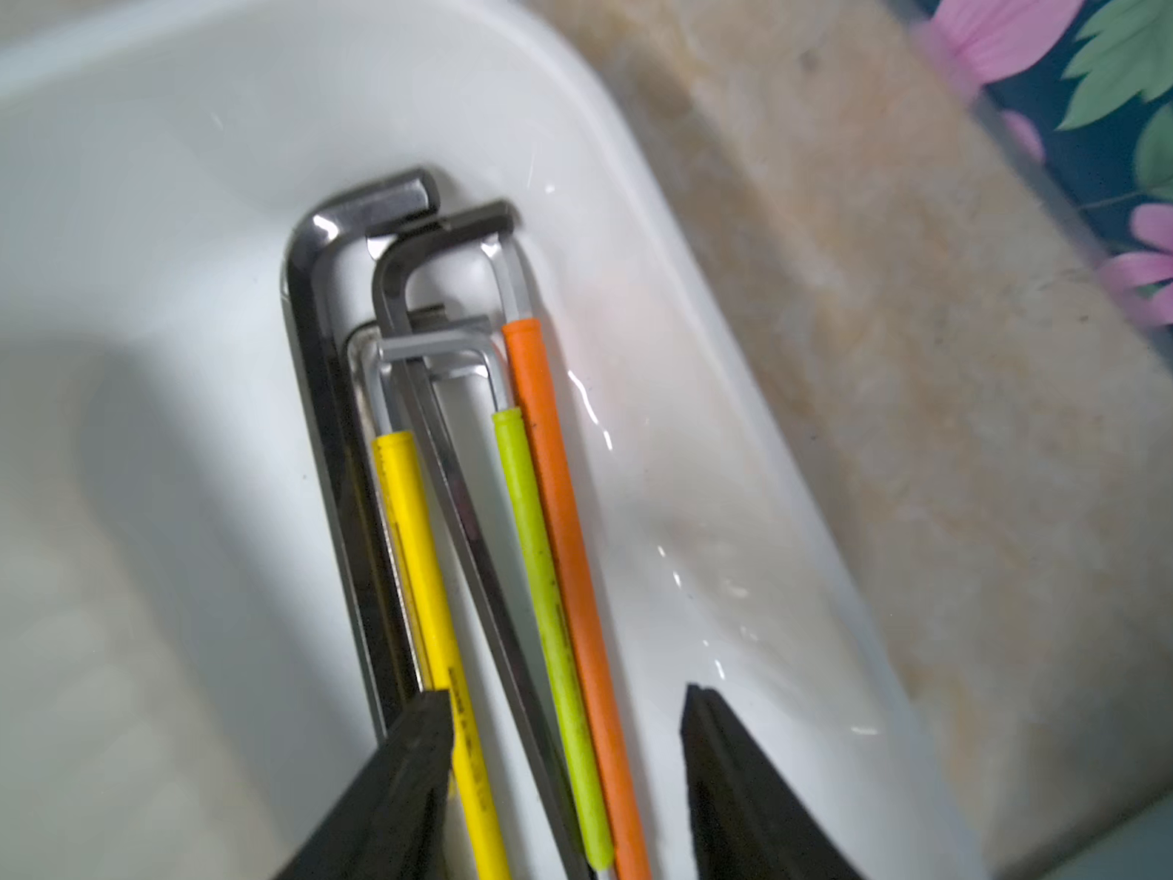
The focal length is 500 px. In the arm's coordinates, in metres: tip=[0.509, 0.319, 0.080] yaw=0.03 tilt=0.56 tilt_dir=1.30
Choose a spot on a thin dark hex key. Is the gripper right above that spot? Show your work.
Thin dark hex key: pixel (429, 238)
Going straight down, the gripper lands at: (516, 639)
Error right in the picture: about -0.026 m
Error up in the picture: about 0.103 m
Picture right, in the arm's axes = (cos(yaw), sin(yaw)) = (cos(0.03), sin(0.03)) = (1.000, 0.030)
Picture up, in the arm's axes = (-sin(yaw), cos(yaw)) = (-0.030, 1.000)
Move = error right * picture right + error up * picture up = -0.026 * (1.000, 0.030) + 0.103 * (-0.030, 1.000) = (-0.029, 0.102) m
Target = tip + move = (0.509, 0.319) + (-0.029, 0.102) = (0.480, 0.421) m
Length of the move = sqrt((-0.029)^2 + 0.102^2) = 0.106 m
Lined up (within 0.02 m)? 0.106 >= 0.02, so no
